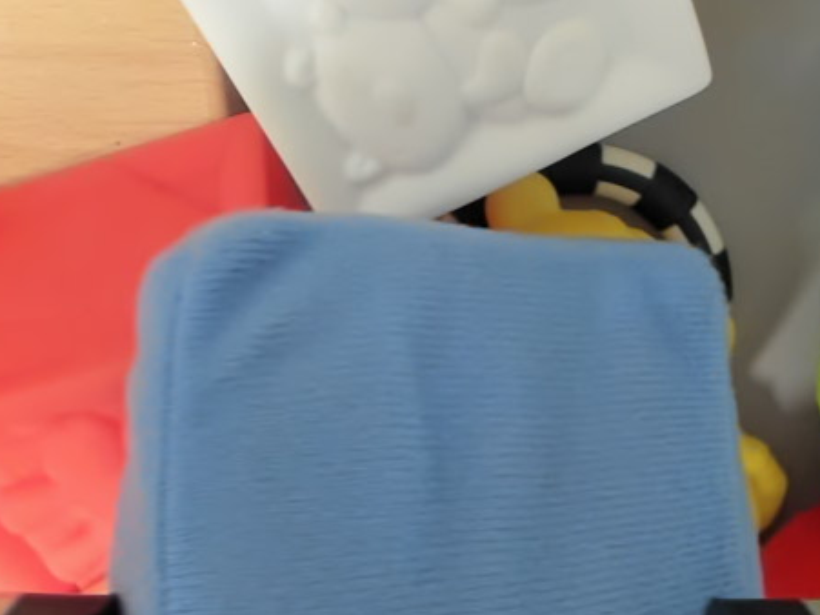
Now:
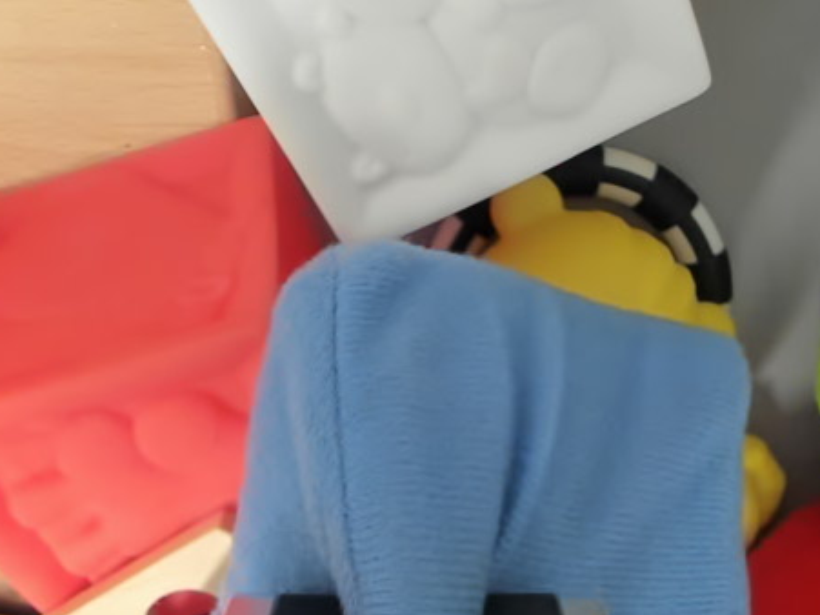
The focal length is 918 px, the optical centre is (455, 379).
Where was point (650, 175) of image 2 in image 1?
[648, 173]
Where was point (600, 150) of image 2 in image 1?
[598, 148]
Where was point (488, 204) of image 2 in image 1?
[483, 203]
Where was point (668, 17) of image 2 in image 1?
[667, 11]
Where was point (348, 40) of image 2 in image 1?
[340, 35]
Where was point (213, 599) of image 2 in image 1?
hidden
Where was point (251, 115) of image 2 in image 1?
[242, 112]
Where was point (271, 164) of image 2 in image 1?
[263, 162]
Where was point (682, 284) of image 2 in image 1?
hidden
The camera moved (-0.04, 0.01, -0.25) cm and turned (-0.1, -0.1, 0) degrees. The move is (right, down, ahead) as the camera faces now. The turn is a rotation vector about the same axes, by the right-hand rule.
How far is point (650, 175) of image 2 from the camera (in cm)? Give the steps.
In image 1: (648, 173)
Lens distortion: small
With the camera's turn undone = (648, 173) rotated by (0.1, 0.1, 0) degrees = (650, 171)
Parallax in y = 171 − 175 = -4 px, too small to triangulate
Depth ≈ 17.0 cm
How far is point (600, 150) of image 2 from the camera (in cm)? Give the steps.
In image 1: (598, 148)
Lens distortion: small
With the camera's turn undone = (598, 148) rotated by (0.1, 0.1, 0) degrees = (600, 146)
Parallax in y = 146 − 150 = -4 px, too small to triangulate
Depth ≈ 16.9 cm
